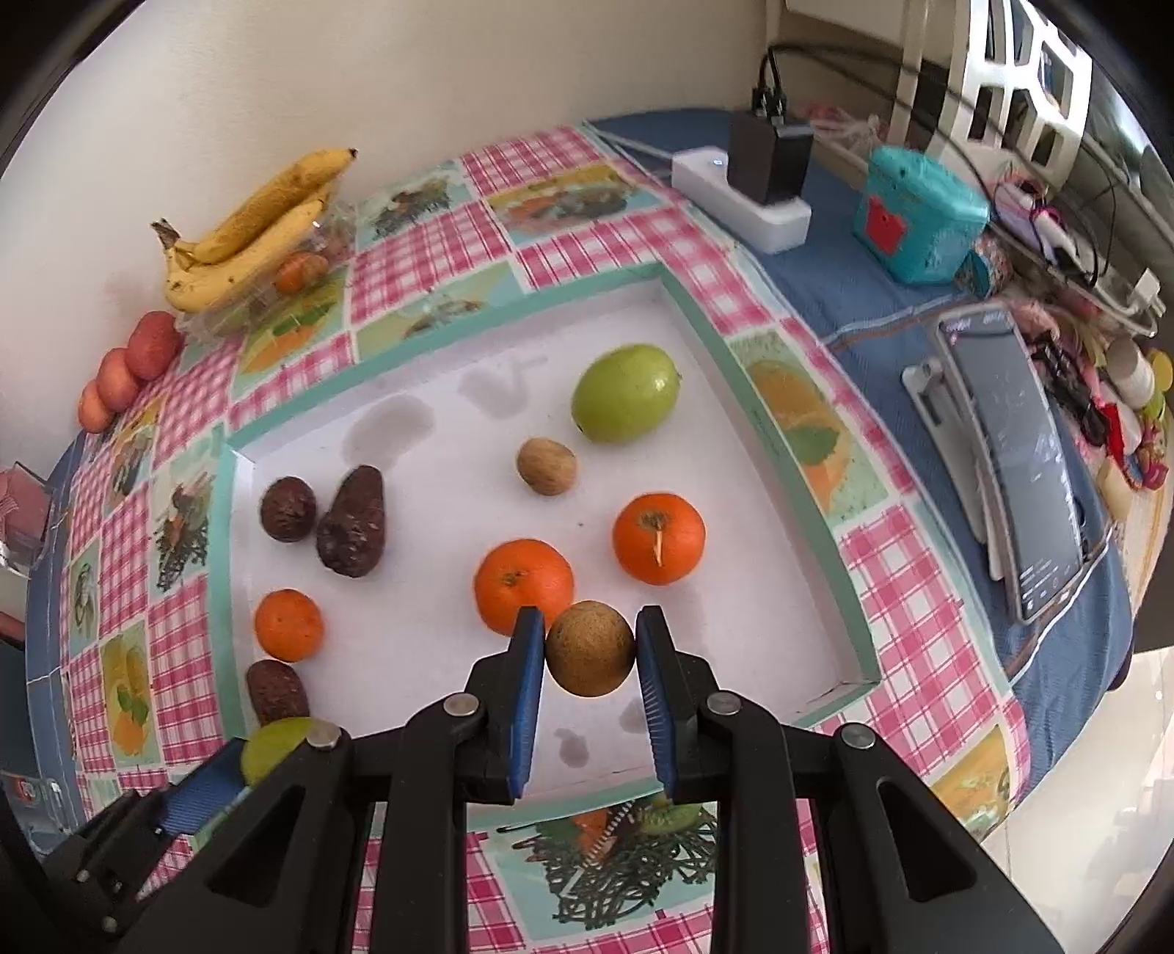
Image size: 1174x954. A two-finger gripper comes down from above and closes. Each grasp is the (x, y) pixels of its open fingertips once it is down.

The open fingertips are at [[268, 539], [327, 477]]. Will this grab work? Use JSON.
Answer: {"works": true}

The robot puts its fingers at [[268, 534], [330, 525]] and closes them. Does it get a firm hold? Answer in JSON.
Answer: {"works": true}

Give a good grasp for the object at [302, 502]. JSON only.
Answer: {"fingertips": [[279, 563], [322, 472]]}

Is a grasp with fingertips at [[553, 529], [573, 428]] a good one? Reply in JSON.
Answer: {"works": false, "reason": "blocked"}

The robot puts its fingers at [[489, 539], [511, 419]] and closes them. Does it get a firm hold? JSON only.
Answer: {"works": false, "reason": "slips"}

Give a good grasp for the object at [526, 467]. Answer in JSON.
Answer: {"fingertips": [[521, 420], [574, 541]]}

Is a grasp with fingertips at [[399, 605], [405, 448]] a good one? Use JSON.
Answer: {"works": false, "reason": "slips"}

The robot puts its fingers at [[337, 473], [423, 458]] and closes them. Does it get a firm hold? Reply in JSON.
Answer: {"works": false, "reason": "slips"}

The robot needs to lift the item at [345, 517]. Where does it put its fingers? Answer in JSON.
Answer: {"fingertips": [[360, 605], [378, 452]]}

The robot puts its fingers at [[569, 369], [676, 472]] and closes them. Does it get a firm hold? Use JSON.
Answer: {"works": true}

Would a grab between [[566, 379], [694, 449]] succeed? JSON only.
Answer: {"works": true}

